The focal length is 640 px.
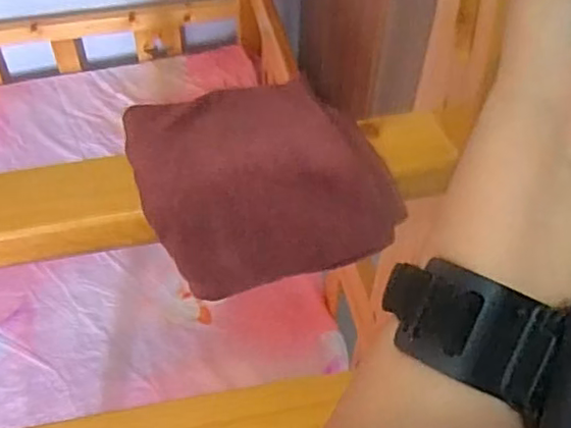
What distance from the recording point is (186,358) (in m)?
1.20

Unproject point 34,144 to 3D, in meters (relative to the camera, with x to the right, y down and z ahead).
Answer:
(-0.609, -0.169, 1.532)

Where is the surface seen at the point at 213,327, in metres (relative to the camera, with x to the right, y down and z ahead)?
(-0.139, 0.220, 1.236)

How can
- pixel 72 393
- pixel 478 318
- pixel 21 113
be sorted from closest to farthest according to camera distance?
pixel 478 318 < pixel 72 393 < pixel 21 113

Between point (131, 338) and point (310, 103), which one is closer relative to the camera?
point (310, 103)

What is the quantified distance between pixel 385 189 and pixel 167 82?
4.487ft

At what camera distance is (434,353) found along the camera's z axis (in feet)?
0.72

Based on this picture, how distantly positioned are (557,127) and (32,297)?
4.045ft

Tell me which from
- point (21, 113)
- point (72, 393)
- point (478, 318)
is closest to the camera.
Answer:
point (478, 318)

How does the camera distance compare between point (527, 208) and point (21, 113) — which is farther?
point (21, 113)

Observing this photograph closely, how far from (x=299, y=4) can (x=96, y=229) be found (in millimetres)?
1464

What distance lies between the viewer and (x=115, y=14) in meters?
1.66

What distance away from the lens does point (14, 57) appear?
1.77m

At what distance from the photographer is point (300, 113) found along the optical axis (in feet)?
1.37

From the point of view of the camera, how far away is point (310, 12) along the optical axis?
5.487ft

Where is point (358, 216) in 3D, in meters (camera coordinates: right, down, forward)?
(0.044, 0.002, 0.390)

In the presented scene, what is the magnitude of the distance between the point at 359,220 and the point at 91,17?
1462 millimetres

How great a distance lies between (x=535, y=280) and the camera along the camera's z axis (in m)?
0.22

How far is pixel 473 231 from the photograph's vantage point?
8.94 inches

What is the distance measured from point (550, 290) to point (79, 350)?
1.12 meters

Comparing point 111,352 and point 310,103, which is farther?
point 111,352

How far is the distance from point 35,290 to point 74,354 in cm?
17.7

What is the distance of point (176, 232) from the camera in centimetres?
38.5
